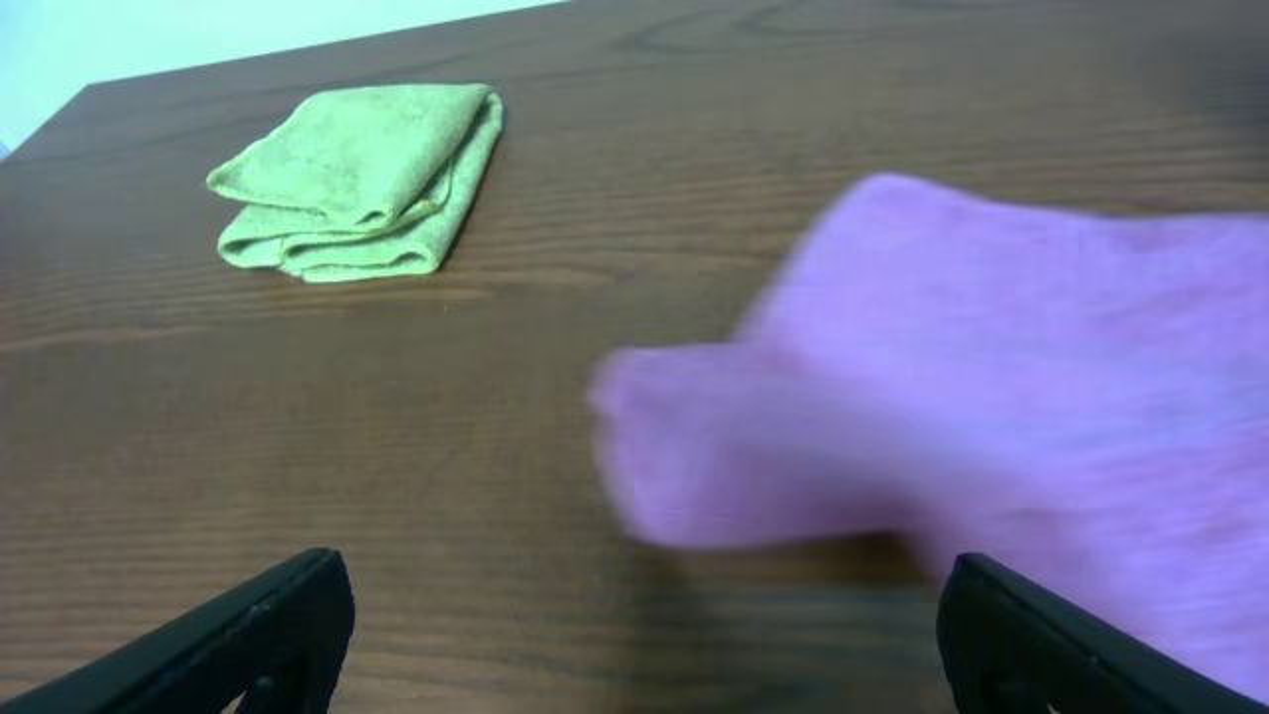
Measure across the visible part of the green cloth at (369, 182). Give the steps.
Real size ≈ 14.4 cm
Edge pixels: (226, 196), (482, 172)
Size in pixels = √((482 − 226)² + (196 − 172)²) = 257 px
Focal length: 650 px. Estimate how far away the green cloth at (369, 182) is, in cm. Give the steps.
Depth = focal length × real size ÷ size in pixels = 650 × 14.4 ÷ 257 = 36.4 cm
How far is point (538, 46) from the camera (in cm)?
49.0
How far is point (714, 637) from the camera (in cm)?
20.1
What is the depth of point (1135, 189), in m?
0.294
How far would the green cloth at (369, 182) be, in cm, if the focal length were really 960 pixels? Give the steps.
Depth = focal length × real size ÷ size in pixels = 960 × 14.4 ÷ 257 = 53.8 cm
